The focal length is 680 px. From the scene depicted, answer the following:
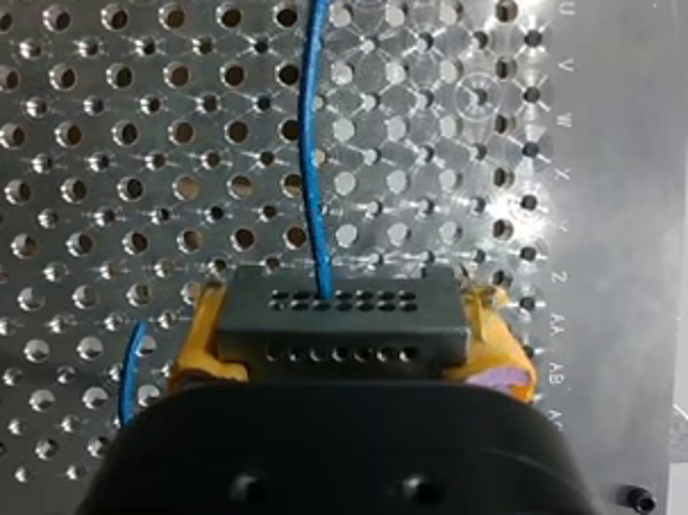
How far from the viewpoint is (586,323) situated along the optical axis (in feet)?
0.946

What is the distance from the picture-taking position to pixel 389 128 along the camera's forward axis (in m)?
0.271

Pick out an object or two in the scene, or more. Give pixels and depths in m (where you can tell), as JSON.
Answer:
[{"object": "connector", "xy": [339, 316], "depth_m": 0.118}, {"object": "blue cable", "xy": [307, 137]}]

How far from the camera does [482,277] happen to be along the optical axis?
11.17 inches

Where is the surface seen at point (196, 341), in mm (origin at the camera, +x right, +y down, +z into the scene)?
(-26, 15, 119)

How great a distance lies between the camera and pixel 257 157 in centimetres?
27.1

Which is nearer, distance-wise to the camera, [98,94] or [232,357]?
[232,357]

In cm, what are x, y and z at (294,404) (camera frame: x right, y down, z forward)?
(-0.6, 1.8, 8.5)

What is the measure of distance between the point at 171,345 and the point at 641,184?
8.01 inches

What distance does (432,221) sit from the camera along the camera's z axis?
0.279m

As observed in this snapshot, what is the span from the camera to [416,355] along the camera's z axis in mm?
117

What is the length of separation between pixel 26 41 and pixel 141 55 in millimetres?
43

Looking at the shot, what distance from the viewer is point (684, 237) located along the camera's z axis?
0.290 metres

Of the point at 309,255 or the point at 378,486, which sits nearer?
the point at 378,486

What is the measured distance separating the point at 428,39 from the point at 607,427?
18.0 cm

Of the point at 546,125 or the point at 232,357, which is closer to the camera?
the point at 232,357

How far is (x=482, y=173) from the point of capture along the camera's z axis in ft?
0.907

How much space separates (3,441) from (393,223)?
0.185 metres
